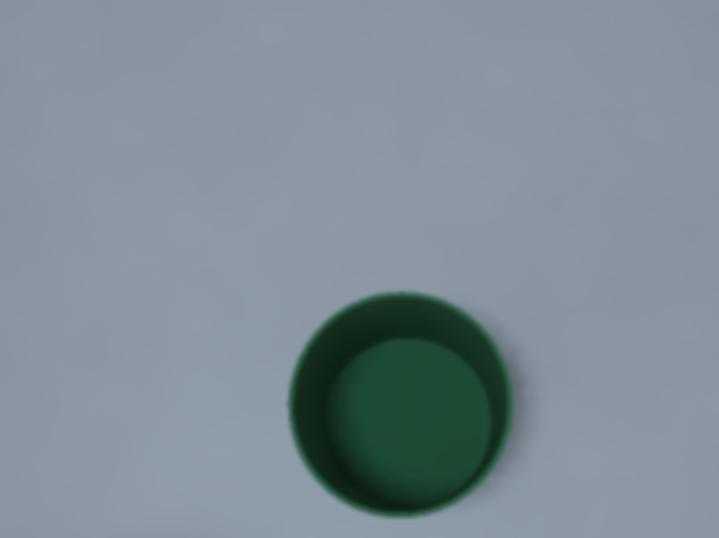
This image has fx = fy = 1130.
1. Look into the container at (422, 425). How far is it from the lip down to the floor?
68mm.
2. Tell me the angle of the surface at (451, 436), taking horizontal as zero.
0 degrees.
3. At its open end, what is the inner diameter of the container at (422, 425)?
54mm.
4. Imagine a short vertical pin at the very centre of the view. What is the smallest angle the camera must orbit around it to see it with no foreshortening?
78 degrees.
